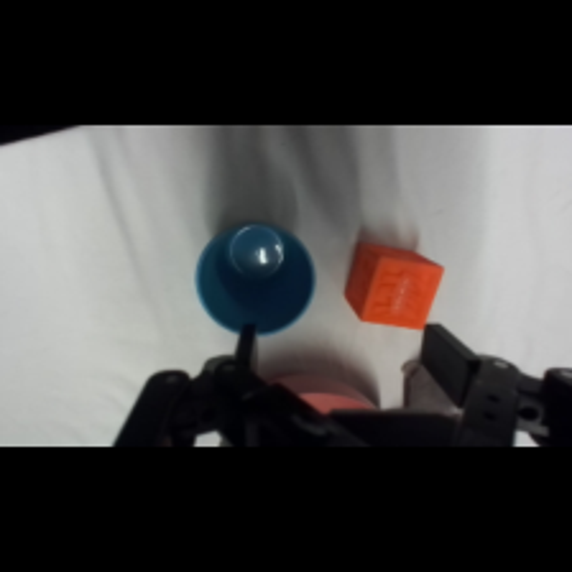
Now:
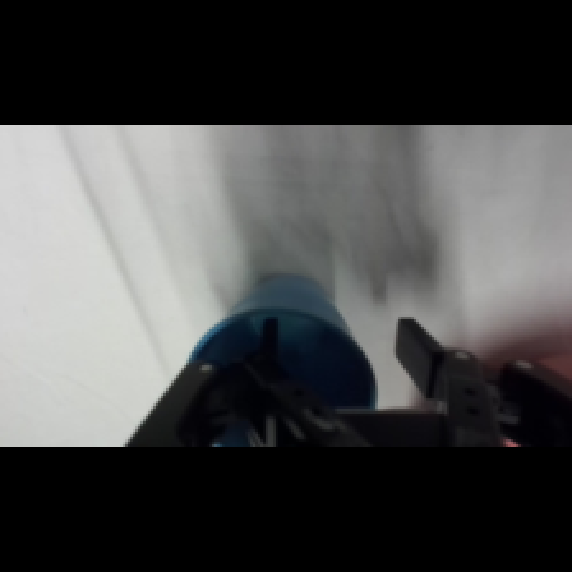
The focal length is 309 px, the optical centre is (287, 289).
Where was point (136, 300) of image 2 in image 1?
[19, 334]
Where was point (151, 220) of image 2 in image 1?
[29, 284]
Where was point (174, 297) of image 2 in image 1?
[49, 333]
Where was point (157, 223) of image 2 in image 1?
[33, 285]
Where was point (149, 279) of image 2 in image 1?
[29, 321]
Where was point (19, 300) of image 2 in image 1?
out of view
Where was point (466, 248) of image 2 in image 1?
hidden
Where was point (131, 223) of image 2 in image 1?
[14, 284]
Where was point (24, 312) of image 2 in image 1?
out of view
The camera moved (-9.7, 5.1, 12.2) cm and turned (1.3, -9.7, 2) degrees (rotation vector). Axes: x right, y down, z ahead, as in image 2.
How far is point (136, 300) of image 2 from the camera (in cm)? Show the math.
Match in image 1: (19, 334)
Lens distortion: small
Without the rotation = (19, 334) rotated by (-1.3, 9.7, -2) degrees = (100, 343)
Parallax in y = 343 - 300 = 43 px
Pixels from centre = 343 - 289 = 54 px
Depth = (focal length * move down - pixels from centre * move ahead) / parallax = (309 * 5.1 - 54 * 12.2) / 43 = (1575.9 - 658.8) / 43 = 917.1 / 43 = 21.3 cm
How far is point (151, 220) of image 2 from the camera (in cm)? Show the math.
Match in image 1: (29, 284)
Lens distortion: small
Without the rotation = (29, 284) rotated by (-1.3, 9.7, -2) degrees = (107, 298)
Parallax in y = 298 - 220 = 78 px
Pixels from centre = 298 - 289 = 9 px
Depth = (focal length * move down - pixels from centre * move ahead) / parallax = (309 * 5.1 - 9 * 12.2) / 78 = (1575.9 - 109.8) / 78 = 1466.1 / 78 = 18.8 cm
